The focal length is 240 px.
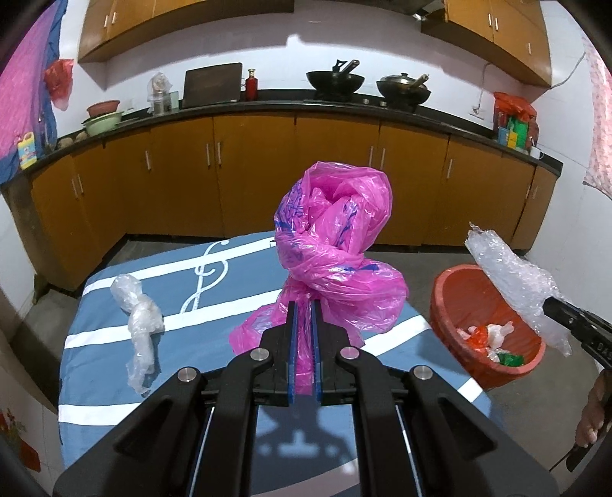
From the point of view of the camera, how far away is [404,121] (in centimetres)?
90.1

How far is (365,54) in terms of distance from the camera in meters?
1.12

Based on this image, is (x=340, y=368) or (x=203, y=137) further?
(x=203, y=137)

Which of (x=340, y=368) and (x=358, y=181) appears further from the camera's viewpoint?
(x=358, y=181)

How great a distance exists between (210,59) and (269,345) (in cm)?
180.4

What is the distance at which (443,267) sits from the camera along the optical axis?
121.7 cm

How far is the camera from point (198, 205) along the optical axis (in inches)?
45.29

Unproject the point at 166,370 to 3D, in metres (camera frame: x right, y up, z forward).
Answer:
(-0.171, -0.150, 0.225)

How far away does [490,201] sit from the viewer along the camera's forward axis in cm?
108.8

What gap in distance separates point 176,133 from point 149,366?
3.613 ft

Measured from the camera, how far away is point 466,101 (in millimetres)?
1208

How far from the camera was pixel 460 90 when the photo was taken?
1.17 meters

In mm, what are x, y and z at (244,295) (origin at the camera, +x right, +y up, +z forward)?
(-93, -71, 346)

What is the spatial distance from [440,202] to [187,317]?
1271 millimetres

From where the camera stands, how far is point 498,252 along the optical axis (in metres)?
0.14

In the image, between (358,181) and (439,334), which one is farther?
(439,334)

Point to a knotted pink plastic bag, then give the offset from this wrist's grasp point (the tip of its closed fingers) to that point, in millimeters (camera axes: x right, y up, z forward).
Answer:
[333,264], offset (13, 27, -19)

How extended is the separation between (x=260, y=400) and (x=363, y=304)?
7.2cm
